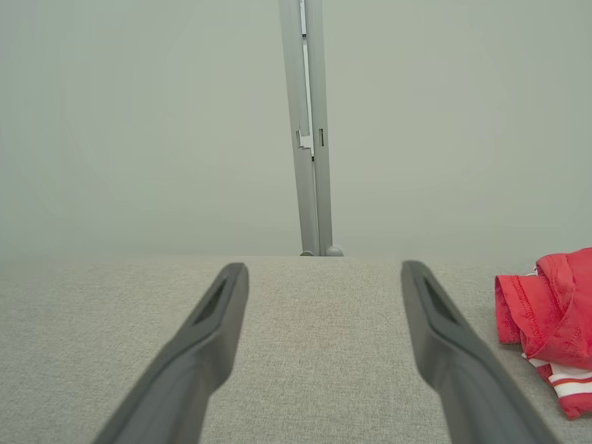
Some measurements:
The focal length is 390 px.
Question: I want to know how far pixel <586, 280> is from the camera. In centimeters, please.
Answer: 30.9 centimeters

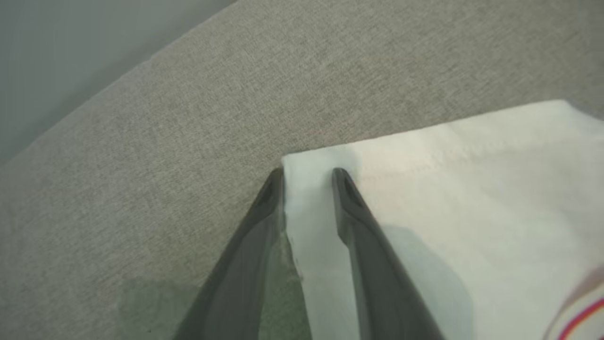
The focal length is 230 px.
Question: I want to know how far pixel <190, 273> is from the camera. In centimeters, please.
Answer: 9.6 centimeters

